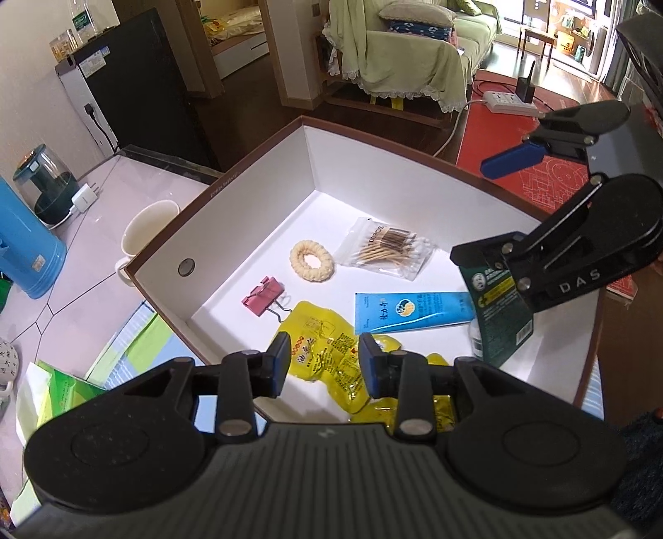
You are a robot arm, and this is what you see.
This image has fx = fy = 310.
With the point at (246, 358) as zero, what's the depth of the point at (250, 143)?
[1] 1.67 metres [2] 0.89 metres
[1] 1.67 metres
What's the depth of the point at (349, 93) in this frame?
[1] 0.86 metres [2] 0.57 metres [3] 1.93 metres [4] 1.29 metres
[3] 1.93 metres
please estimate depth for the point at (383, 362)
[1] 0.11 metres [2] 0.18 metres [3] 0.30 metres [4] 0.50 metres
[1] 0.11 metres
please estimate depth for the point at (345, 194)
[1] 0.11 metres [2] 0.37 metres [3] 0.21 metres [4] 0.06 metres
[2] 0.37 metres
How far away does the point at (233, 141) sit from the point where this was shot?
[1] 2.61 metres [2] 1.82 metres
[2] 1.82 metres
